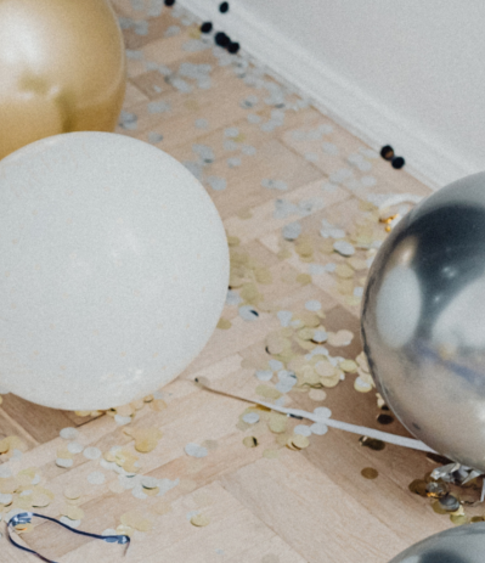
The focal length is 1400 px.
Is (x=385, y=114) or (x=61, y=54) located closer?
(x=61, y=54)

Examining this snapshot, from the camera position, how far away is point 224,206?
224 cm

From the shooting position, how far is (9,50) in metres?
1.92

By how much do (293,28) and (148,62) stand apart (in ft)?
0.88

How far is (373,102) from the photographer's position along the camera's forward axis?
2.38m

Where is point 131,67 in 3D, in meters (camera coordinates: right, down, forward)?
(-0.20, -0.39, 2.52)

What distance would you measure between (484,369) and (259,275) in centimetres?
58

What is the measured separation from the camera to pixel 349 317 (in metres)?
2.06

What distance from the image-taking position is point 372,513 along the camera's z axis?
70.4 inches

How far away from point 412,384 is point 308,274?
49cm

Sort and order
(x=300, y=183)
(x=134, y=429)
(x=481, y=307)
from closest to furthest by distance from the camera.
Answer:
(x=481, y=307)
(x=134, y=429)
(x=300, y=183)

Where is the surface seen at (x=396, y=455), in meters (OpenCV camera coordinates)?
(0.21, 0.23, 1.87)

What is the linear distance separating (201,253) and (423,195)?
26.5 inches

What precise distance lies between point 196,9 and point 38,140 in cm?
83

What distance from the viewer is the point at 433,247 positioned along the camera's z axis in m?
1.64

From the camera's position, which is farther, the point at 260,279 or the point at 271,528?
the point at 260,279

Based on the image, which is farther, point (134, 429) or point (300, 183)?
point (300, 183)

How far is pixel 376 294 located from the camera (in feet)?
5.59

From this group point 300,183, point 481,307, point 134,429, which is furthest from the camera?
point 300,183

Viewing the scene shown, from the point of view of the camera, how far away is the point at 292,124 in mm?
2418

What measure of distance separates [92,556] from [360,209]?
2.64ft

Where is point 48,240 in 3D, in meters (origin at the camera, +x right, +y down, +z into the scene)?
(-0.23, -0.05, 1.64)

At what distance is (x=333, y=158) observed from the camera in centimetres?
236
